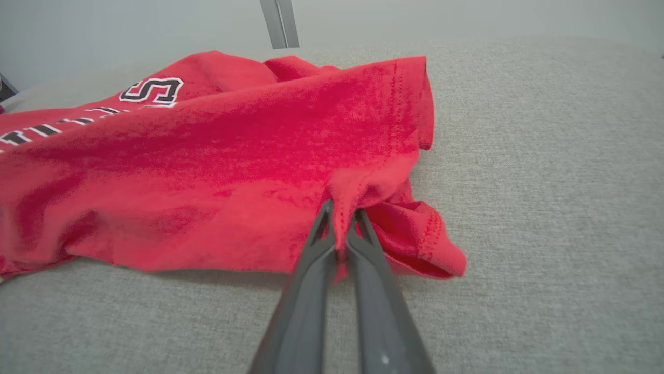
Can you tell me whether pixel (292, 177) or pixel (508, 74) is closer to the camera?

Looks like pixel (292, 177).

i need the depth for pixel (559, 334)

About 10.3 cm.

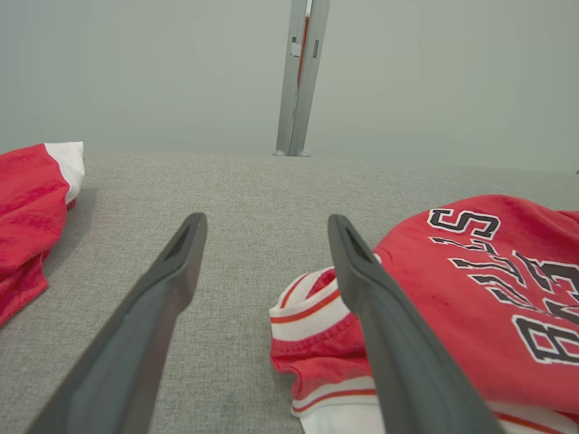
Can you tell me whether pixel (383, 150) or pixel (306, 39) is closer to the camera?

Looks like pixel (306, 39).

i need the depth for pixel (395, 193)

About 36.4 cm.

